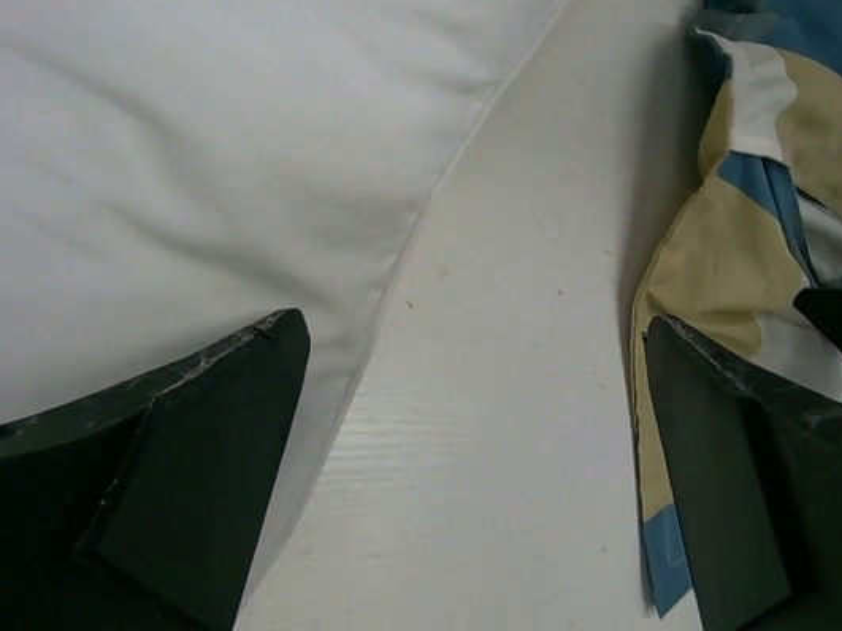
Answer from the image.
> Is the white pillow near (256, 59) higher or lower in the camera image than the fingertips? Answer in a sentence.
In the camera image, the white pillow near (256, 59) appears higher than the fingertips.
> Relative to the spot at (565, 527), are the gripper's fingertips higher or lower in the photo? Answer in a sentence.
The gripper's fingertips are higher in the photo.
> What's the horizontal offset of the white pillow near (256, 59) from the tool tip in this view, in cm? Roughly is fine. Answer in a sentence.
That's 5 centimetres to the left.
